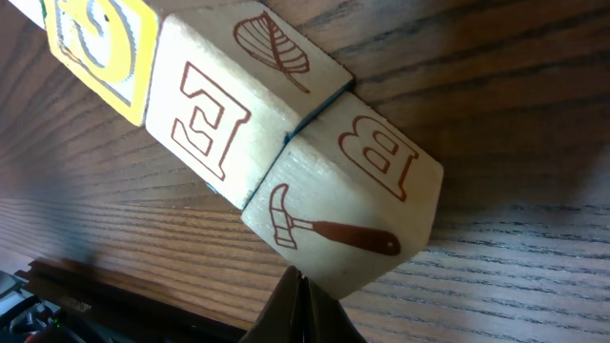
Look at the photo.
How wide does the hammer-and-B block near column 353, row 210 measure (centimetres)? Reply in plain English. From the image, the width of the hammer-and-B block near column 353, row 210 is estimated at 3.1 centimetres.
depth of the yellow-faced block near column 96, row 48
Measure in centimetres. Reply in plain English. The distance between the camera and the yellow-faced block near column 96, row 48 comes out to 6.3 centimetres.
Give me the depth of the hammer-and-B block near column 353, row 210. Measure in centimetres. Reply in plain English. From the lens, the hammer-and-B block near column 353, row 210 is about 5.7 centimetres away.
